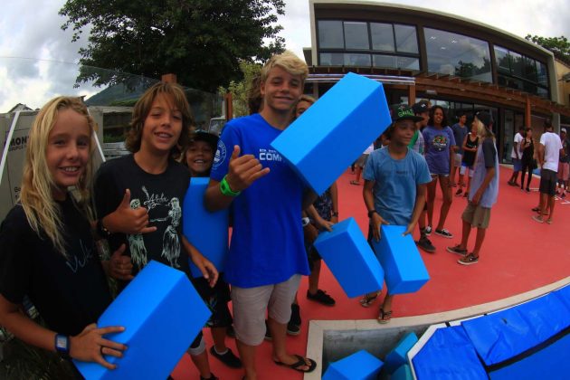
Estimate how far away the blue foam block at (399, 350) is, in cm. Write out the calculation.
Endpoints: (417, 336), (385, 370)
Real span: about 33.2 cm
Span in the image = sqrt((417 - 385)^2 + (370 - 336)^2) = 47 px
Focal length: about 340 px
Distance = focal length * real span / span in the image = 340 * 33.2 / 47 = 240.2 cm
